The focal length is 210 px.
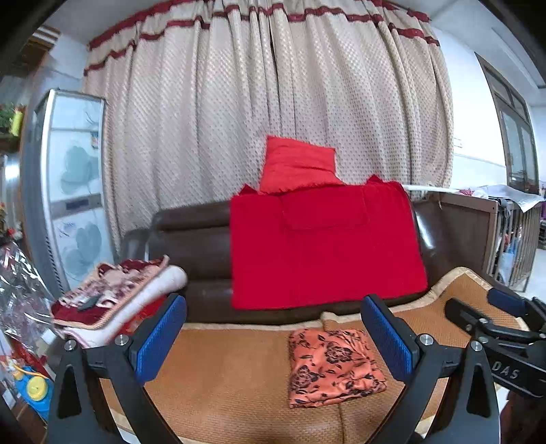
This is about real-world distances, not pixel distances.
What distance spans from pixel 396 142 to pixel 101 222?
1.910m

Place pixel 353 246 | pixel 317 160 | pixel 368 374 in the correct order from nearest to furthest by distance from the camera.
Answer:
pixel 368 374, pixel 353 246, pixel 317 160

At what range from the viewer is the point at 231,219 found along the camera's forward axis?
0.938m

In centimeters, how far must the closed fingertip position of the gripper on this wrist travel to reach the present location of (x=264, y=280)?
72.4

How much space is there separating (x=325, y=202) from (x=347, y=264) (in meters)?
0.292

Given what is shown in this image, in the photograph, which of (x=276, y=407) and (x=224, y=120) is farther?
(x=224, y=120)

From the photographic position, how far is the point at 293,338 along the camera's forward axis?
584 mm

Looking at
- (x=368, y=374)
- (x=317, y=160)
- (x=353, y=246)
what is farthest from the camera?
(x=317, y=160)

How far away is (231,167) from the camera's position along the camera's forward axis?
110.5 centimetres

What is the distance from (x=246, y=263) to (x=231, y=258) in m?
0.068

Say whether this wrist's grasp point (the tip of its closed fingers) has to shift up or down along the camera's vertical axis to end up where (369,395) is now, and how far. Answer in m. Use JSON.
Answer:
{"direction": "down", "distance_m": 0.364}

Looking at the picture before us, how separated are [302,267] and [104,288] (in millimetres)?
798

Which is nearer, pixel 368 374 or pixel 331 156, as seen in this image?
pixel 368 374

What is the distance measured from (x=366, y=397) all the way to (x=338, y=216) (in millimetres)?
716

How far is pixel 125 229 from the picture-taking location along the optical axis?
116.9 centimetres

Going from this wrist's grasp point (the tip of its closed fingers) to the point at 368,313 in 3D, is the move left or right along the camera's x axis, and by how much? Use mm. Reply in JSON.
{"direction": "right", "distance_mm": 53}

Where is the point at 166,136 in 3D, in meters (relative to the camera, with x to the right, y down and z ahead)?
(-0.627, -0.571, 1.033)

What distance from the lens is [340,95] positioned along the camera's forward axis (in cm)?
102.6

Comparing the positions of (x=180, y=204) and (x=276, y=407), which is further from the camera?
(x=180, y=204)

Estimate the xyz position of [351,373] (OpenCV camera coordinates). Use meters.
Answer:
(0.186, 0.327, 0.381)

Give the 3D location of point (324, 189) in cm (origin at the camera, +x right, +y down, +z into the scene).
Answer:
(24.6, -20.0, 93.4)

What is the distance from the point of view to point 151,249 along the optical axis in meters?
0.968

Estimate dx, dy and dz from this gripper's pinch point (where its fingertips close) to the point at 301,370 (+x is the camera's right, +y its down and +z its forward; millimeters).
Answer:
(75, 307, 306)

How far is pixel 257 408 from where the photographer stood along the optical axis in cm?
37.9

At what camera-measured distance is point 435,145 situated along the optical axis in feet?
3.550

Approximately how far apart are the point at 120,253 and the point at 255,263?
88.6 cm

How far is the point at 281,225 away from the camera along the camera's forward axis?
91.0 centimetres
